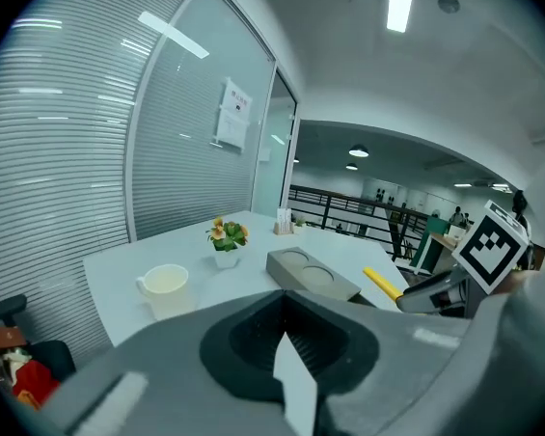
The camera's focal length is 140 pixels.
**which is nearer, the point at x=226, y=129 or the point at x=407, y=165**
the point at x=226, y=129

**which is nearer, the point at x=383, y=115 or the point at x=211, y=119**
the point at x=211, y=119

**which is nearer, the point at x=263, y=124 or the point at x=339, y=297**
the point at x=339, y=297

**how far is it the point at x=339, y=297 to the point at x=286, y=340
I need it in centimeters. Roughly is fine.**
13 centimetres

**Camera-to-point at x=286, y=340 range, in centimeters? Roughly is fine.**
22 centimetres

